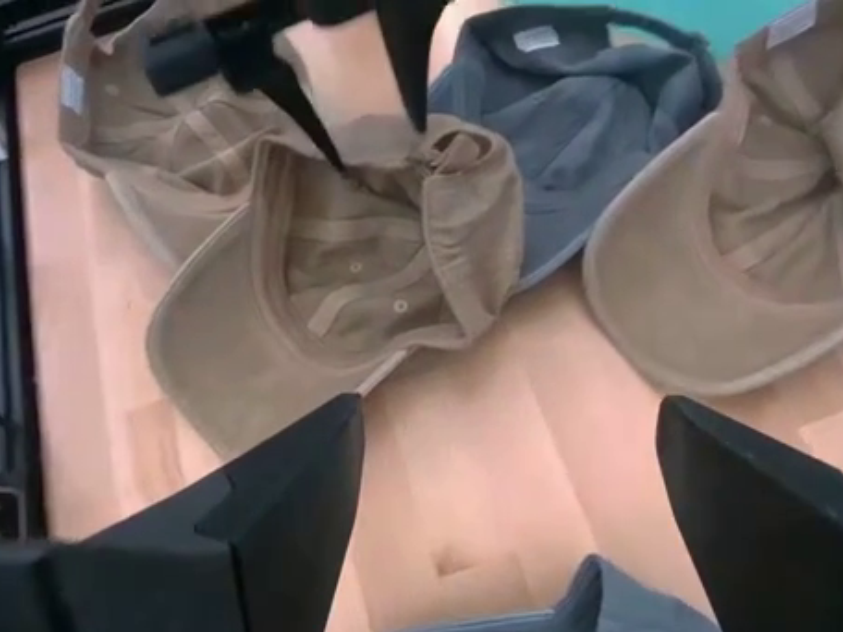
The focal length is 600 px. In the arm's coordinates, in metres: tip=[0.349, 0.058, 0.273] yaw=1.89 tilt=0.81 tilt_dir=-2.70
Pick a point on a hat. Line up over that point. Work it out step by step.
Hat: at (769, 233)
Going straight down, the gripper lands at: (539, 560)
Gap right in the picture: about 0.171 m
Gap up in the picture: about 0.209 m
Picture right, in the arm's axes = (cos(yaw), sin(yaw)) = (cos(1.89), sin(1.89)) = (-0.314, 0.949)
Picture up, in the arm's axes = (-sin(yaw), cos(yaw)) = (-0.949, -0.314)
Move = gap right * picture right + gap up * picture up = 0.171 * (-0.314, 0.949) + 0.209 * (-0.949, -0.314) = (-0.252, 0.097) m
New position = tip + move = (0.349, 0.058) + (-0.252, 0.097) = (0.097, 0.155) m
Distance to move = sqrt((-0.252)^2 + 0.097^2) = 0.270 m
Already lined up (within 0.02 m)? 0.270 >= 0.02, so no
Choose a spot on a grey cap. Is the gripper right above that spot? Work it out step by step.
Grey cap: at (618, 625)
Going straight down, the gripper lands at: (539, 560)
Gap right in the picture: about 0.037 m
Gap up in the picture: about -0.034 m
Picture right, in the arm's axes = (cos(yaw), sin(yaw)) = (cos(1.89), sin(1.89)) = (-0.314, 0.949)
Picture up, in the arm's axes = (-sin(yaw), cos(yaw)) = (-0.949, -0.314)
Move = gap right * picture right + gap up * picture up = 0.037 * (-0.314, 0.949) + (-0.034) * (-0.949, -0.314) = (0.021, 0.046) m
New position = tip + move = (0.349, 0.058) + (0.021, 0.046) = (0.370, 0.104) m
Distance to move = sqrt(0.021^2 + 0.046^2) = 0.051 m
Lined up (within 0.02 m)? 0.051 >= 0.02, so no
